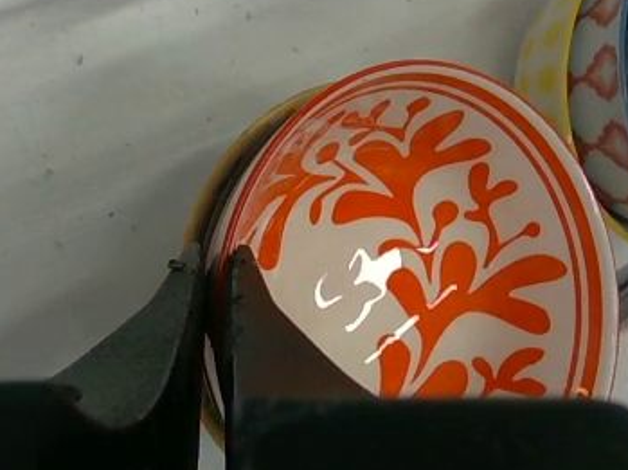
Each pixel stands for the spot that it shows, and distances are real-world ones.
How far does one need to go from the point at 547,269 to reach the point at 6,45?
0.551 ft

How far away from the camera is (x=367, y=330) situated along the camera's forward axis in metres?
0.204

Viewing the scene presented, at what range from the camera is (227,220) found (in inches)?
5.71

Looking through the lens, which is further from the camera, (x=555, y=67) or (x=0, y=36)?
(x=555, y=67)

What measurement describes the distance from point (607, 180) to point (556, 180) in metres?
0.059

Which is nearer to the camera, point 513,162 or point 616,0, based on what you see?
point 513,162

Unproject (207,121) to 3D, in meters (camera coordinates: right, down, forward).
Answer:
(-0.035, -0.038, 0.230)

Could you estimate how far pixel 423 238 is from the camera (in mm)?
207

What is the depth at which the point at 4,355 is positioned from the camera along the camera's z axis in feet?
0.668

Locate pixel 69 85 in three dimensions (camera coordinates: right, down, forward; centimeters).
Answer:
(-7.5, -4.6, 20.6)

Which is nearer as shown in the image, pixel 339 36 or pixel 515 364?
pixel 515 364

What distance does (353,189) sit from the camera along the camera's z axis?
197mm

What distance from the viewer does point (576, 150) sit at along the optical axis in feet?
0.808

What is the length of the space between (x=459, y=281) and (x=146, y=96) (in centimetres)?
11.2

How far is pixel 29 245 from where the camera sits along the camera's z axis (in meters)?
0.204

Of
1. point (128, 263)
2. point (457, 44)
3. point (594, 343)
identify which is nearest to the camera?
point (594, 343)

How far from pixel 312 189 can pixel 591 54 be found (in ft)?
0.355

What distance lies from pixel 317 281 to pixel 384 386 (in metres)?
0.036

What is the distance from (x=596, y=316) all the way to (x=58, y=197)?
0.156 meters

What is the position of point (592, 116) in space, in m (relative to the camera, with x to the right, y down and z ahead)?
(0.090, -0.039, 0.233)

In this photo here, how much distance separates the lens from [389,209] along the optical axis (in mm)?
203

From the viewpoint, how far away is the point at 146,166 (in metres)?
0.221

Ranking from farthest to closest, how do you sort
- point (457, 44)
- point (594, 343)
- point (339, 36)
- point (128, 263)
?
1. point (457, 44)
2. point (339, 36)
3. point (128, 263)
4. point (594, 343)
